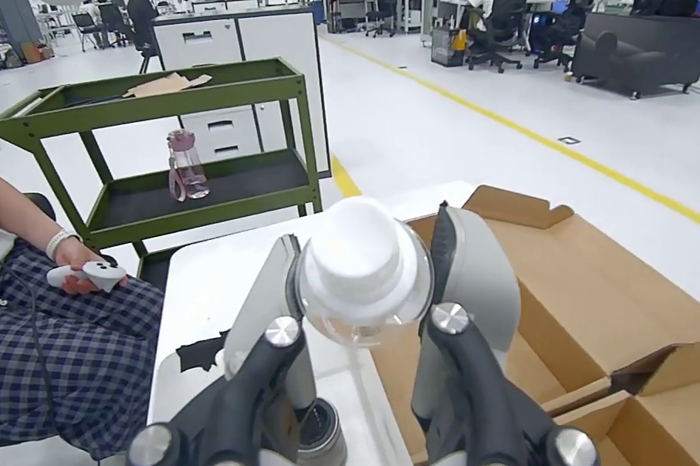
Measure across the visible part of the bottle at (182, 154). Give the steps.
Real span ≈ 21.6 cm
Opposite edges: (177, 129), (191, 198)
Span in the image = √((191 − 177)² + (198 − 129)²) = 70 px
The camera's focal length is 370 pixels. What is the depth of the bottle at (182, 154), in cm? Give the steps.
Distance = focal length × real span ÷ span in the image = 370 × 21.6 ÷ 70 = 114.2 cm
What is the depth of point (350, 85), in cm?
369.3
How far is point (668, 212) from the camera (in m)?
1.709
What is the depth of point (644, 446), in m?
0.313
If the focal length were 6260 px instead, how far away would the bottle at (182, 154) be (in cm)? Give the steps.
Distance = focal length × real span ÷ span in the image = 6260 × 21.6 ÷ 70 = 1931.7 cm
